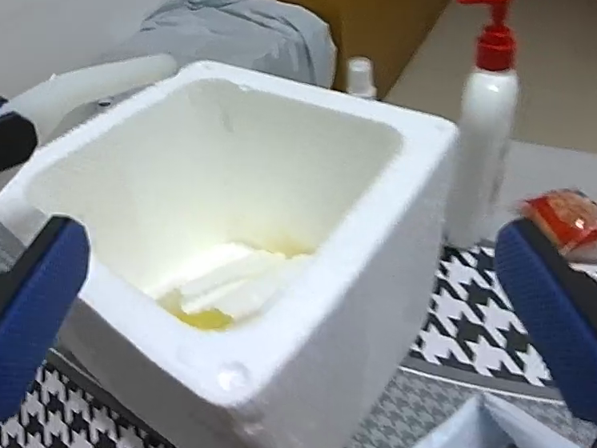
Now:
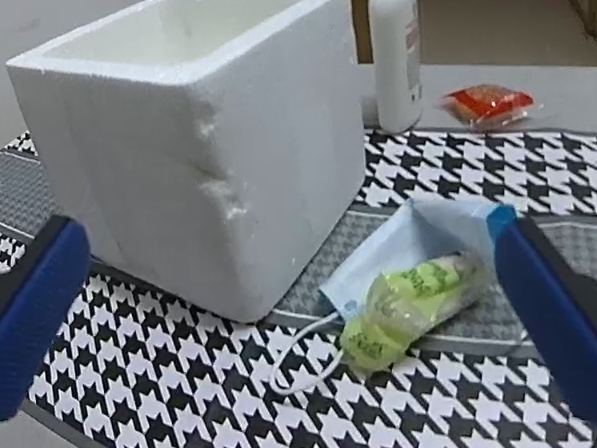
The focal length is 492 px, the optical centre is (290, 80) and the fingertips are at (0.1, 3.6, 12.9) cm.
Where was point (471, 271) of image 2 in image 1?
out of view
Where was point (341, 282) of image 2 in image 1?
out of view
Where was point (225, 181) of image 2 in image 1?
out of view
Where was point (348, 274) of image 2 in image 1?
out of view
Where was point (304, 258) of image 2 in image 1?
[346, 439]
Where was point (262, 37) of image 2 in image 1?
[340, 280]
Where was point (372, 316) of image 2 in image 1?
out of view
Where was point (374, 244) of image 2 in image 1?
[431, 447]
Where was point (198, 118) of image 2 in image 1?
[241, 424]
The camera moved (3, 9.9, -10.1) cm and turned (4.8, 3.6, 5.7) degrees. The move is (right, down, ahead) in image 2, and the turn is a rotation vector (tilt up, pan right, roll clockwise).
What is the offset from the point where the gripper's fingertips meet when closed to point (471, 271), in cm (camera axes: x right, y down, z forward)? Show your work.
In image 1: out of view, so can't triangulate
Depth ≈ 24.7 cm
Right of the camera ≈ 10.1 cm
Down from the camera ≈ 10.7 cm
Offset = (right, down, depth) - fingertips = (10.1, 10.7, 24.7) - (0.1, 3.6, 12.9) = (10.0, 7.1, 11.8) cm
Is that point where the fingertips would close? no
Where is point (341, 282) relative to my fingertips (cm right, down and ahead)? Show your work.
In image 1: out of view, so can't triangulate
Depth ≈ 26.6 cm
Right of the camera ≈ 2.9 cm
Down from the camera ≈ 11.7 cm
Offset = (right, down, depth) - fingertips = (2.9, 11.7, 26.6) - (0.1, 3.6, 12.9) = (2.8, 8.1, 13.7) cm
Is that point where the fingertips would close? no
